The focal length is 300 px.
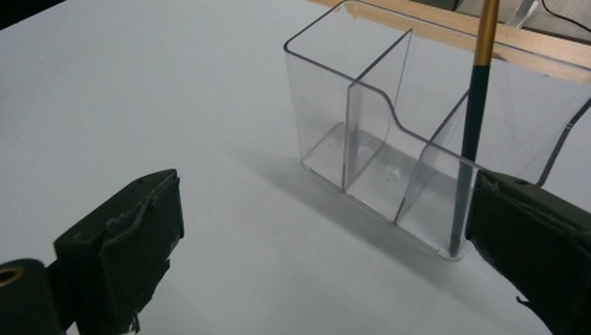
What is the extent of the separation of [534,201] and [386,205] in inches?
4.78

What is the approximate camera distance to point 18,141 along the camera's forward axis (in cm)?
28.6

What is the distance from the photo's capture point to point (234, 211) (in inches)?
8.65

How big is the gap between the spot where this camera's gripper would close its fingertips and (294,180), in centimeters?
11.8

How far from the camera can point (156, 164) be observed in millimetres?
253

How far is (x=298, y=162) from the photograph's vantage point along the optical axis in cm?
24.0

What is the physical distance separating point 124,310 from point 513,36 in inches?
16.69

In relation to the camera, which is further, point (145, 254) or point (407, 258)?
point (407, 258)

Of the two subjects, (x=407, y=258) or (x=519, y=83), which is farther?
(x=407, y=258)

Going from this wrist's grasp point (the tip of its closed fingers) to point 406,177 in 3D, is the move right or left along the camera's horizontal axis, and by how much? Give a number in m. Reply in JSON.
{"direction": "right", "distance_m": 0.048}

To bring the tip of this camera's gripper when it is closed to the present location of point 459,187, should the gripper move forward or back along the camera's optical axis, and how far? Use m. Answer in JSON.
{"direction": "forward", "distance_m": 0.021}

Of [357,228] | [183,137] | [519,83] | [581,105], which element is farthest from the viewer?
[183,137]

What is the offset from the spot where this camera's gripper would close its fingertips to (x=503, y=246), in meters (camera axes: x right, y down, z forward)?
(0.044, 0.013, -0.037)

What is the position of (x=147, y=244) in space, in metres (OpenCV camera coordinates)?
(-0.034, 0.018, 0.070)

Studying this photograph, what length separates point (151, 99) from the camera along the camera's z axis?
30.2 cm

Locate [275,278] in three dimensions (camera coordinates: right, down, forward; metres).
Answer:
(-0.012, 0.070, 0.189)

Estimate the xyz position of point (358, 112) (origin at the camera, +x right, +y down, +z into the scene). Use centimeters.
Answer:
(3.0, -2.6, 14.4)

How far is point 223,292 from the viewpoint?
0.187 metres

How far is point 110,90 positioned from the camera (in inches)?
12.53

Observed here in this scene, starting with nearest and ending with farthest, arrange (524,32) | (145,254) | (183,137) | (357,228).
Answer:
(145,254), (357,228), (183,137), (524,32)

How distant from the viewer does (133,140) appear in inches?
10.70

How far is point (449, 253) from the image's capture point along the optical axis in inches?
7.24

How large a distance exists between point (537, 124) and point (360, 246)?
0.118 metres

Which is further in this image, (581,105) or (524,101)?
(524,101)

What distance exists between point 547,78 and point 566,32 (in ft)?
5.488

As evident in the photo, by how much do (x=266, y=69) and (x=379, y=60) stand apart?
185 mm

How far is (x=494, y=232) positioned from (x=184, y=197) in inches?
8.06
